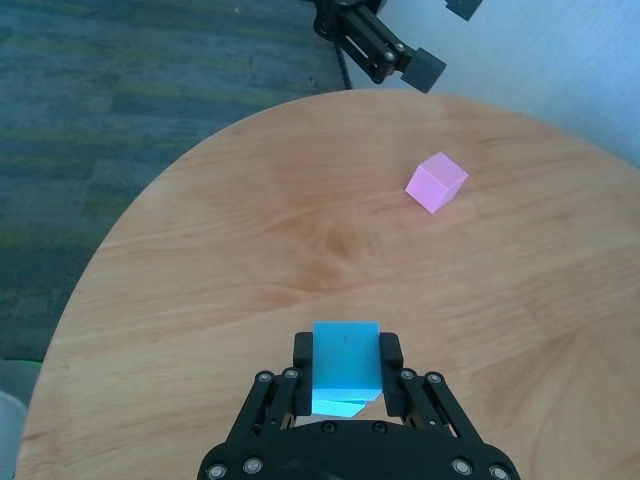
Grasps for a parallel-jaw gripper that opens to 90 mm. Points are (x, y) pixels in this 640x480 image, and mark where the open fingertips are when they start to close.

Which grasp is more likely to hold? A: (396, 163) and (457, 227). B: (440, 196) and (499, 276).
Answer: A

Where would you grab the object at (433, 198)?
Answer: [[387, 183], [473, 198]]

